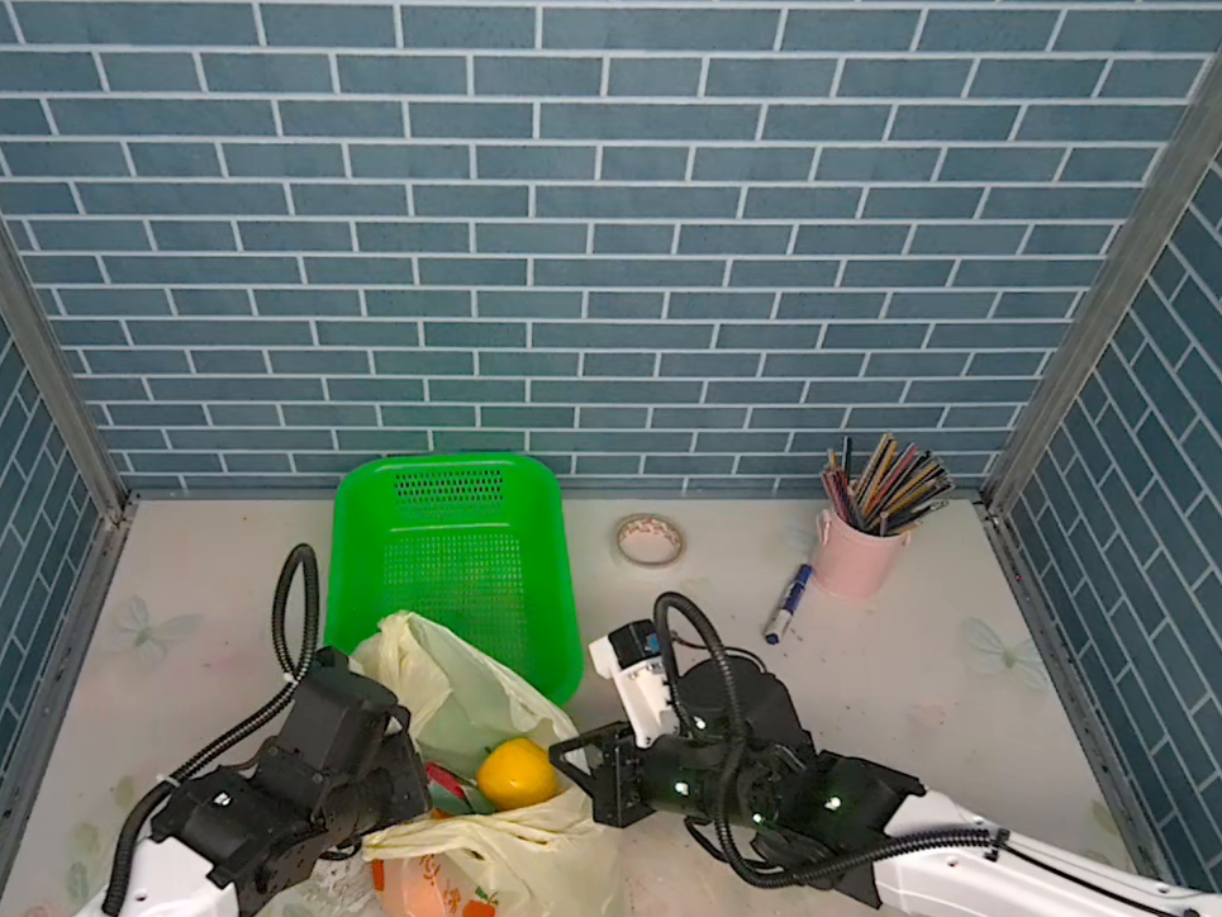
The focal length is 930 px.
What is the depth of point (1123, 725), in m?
1.03
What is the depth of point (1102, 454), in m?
1.07
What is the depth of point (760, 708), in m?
0.58
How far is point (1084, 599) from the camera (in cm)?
110.5
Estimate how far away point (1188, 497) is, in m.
0.93
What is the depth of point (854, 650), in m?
1.09
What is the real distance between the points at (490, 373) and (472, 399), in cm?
4.8
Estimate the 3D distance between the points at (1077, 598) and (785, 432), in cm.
39.9
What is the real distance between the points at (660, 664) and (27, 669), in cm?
77.5
